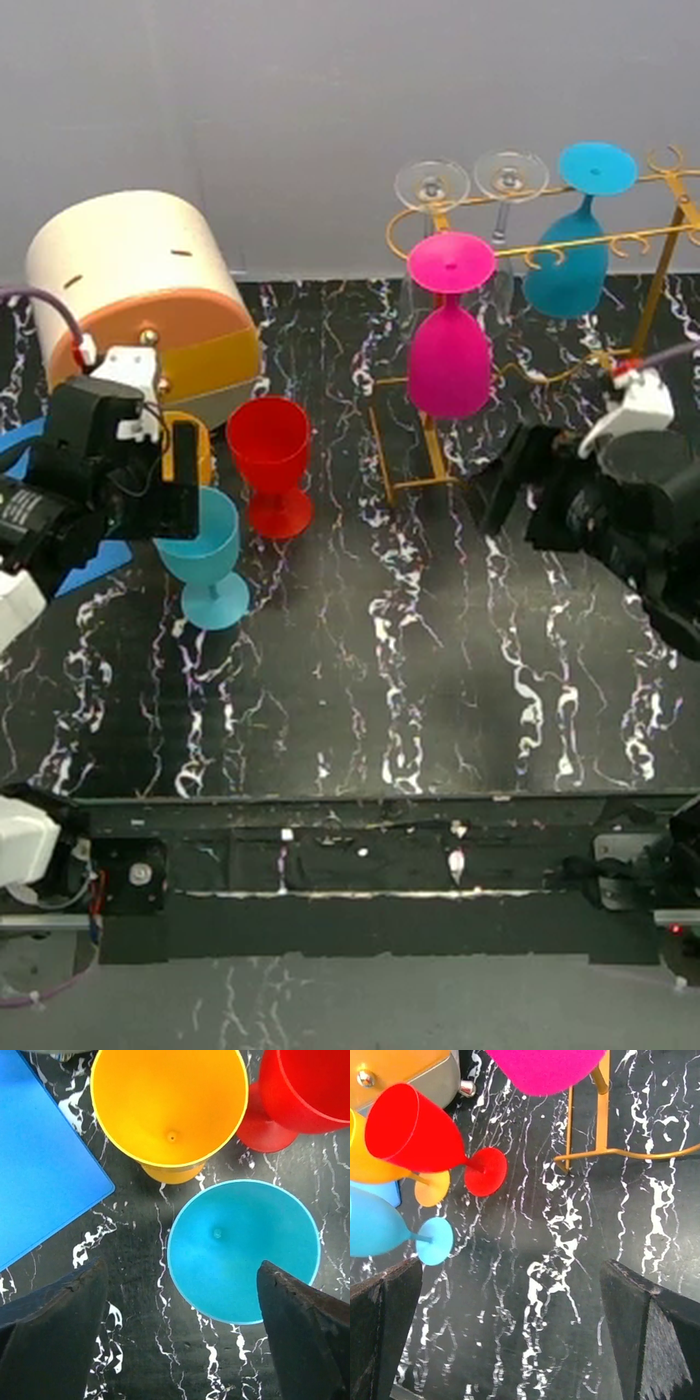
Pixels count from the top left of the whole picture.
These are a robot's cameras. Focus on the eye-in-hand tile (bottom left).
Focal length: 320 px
Relative to the jaws, the side-to-side position of the teal goblet at x=239, y=1247 is 5 centimeters right.
The remaining forward travel before the fingers are even with the teal goblet at x=239, y=1247 is 8 centimeters.
